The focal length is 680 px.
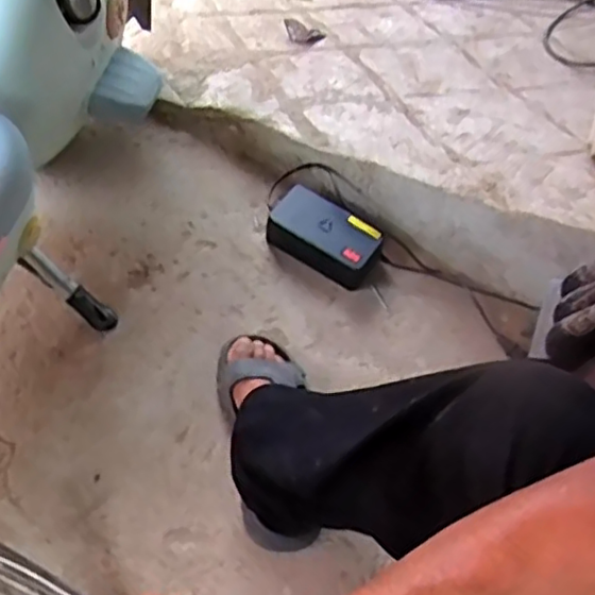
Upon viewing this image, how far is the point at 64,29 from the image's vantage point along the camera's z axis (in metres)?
0.840

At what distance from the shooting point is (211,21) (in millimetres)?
1276

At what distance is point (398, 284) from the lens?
1.029 metres

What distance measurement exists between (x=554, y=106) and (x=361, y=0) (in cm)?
44.5

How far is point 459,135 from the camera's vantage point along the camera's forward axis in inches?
40.70

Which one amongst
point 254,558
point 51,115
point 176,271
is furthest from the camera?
point 176,271

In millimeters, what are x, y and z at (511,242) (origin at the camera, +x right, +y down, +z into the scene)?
(306, -78, 980)

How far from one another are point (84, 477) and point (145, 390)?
0.132 metres

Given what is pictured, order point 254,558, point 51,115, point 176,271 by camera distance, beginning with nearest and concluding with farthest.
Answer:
point 254,558 < point 51,115 < point 176,271

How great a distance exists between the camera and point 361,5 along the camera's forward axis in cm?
128.3

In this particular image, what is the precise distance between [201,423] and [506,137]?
0.612m

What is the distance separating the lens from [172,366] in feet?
2.998

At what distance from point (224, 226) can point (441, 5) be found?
23.87 inches

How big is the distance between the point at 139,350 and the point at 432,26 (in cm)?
77.5

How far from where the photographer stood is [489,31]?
46.33 inches

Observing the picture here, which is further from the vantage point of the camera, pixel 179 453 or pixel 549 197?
pixel 549 197

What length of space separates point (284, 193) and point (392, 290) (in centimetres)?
22.8

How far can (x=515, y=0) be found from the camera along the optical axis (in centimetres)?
125.0

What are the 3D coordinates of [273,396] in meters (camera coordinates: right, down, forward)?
(-0.029, 0.118, 0.802)

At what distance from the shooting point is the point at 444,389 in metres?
0.503

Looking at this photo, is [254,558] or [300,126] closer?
[254,558]

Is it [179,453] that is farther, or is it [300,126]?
[300,126]

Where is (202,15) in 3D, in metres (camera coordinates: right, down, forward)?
(-0.181, -0.534, 1.287)
